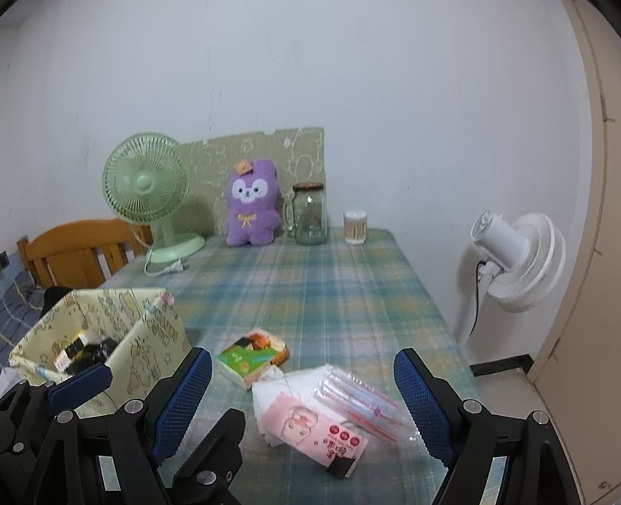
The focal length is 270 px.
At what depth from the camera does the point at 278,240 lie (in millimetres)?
669

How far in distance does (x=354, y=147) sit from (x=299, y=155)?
0.466 ft

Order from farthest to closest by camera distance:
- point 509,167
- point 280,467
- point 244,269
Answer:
1. point 509,167
2. point 244,269
3. point 280,467

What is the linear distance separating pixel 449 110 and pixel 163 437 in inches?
32.08

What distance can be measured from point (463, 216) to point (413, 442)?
0.692m

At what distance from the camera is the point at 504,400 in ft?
2.709

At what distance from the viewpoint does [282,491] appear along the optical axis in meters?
0.148

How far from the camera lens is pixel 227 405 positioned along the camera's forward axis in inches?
9.15

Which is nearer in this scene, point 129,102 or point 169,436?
point 169,436

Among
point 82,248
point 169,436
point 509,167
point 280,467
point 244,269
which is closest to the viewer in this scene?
point 169,436

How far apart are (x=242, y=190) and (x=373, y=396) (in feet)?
1.797

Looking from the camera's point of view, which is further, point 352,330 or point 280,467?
point 352,330

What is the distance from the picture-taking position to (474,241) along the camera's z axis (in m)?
0.577

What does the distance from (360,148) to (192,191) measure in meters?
0.476

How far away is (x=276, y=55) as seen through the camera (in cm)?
55.3

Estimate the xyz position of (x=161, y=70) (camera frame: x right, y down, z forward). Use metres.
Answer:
(-0.417, -0.543, 0.551)

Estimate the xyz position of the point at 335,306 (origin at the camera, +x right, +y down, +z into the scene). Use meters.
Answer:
(0.038, 0.080, 0.393)

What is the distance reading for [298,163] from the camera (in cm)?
67.2

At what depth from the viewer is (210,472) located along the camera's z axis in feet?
0.209

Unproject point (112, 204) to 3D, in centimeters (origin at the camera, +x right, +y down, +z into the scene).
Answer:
(-44.7, -12.3, 47.9)

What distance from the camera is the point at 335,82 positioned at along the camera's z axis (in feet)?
1.908

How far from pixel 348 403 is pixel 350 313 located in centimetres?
17.8

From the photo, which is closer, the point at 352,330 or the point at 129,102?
the point at 352,330
